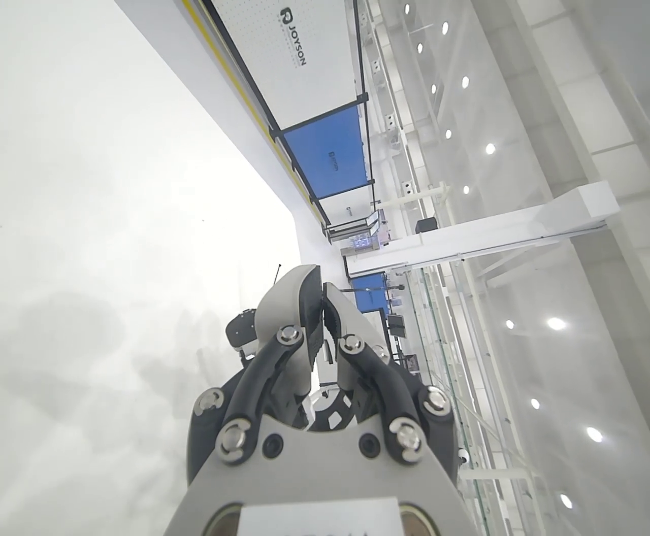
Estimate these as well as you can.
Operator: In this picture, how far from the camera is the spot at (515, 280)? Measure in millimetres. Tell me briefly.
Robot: The spot at (515, 280) sits 3447 millimetres from the camera.
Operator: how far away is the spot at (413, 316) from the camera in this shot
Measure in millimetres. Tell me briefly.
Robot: Relative to the camera, the spot at (413, 316) sits at a depth of 4735 millimetres.
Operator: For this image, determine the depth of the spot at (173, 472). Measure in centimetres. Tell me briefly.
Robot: The range from the camera to the spot at (173, 472) is 22.0 centimetres.
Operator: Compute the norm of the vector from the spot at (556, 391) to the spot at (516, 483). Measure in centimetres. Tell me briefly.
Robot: As the crow flies, the spot at (556, 391) to the spot at (516, 483) is 193.3 centimetres.
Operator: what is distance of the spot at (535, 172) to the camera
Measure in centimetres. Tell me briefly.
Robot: The spot at (535, 172) is at a depth of 273.5 centimetres.
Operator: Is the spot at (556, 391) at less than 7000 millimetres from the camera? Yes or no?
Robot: Yes
